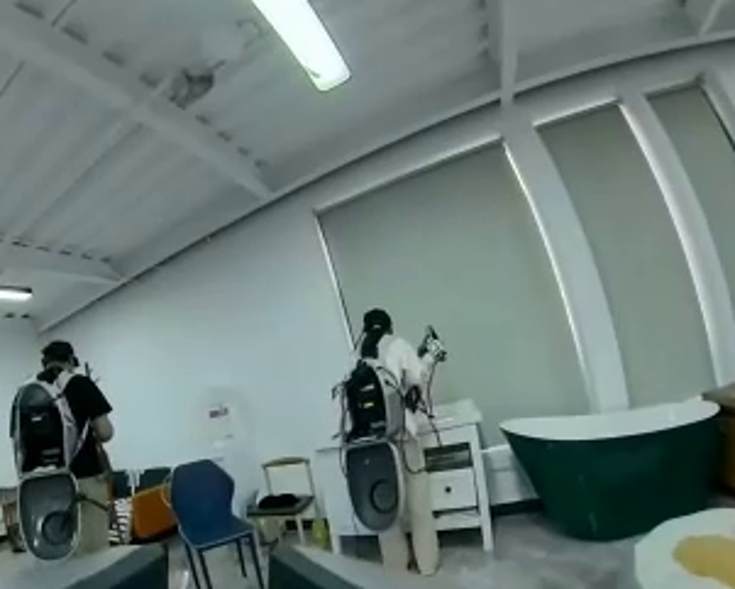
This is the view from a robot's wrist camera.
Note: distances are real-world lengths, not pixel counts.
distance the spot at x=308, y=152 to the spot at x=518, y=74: 1.54 m
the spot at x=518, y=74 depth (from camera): 2.49 m
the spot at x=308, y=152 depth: 2.79 m
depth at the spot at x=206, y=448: 2.66 m
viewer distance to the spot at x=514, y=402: 2.53 m
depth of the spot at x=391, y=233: 2.90 m
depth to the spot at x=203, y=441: 2.66 m
